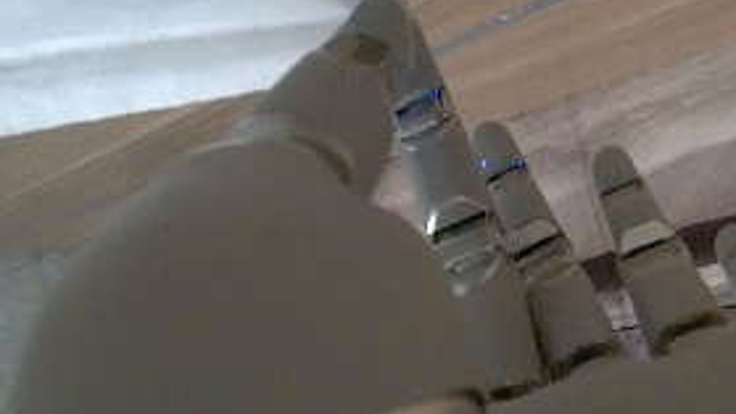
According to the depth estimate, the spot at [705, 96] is 0.458m from the camera.
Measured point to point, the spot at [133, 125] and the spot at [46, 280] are 0.561m apart.
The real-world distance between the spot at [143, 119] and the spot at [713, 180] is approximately 0.426m.
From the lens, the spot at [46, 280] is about 0.845m away.
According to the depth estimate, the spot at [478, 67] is 0.383m from the camera.
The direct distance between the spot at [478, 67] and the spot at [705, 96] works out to 0.228m.
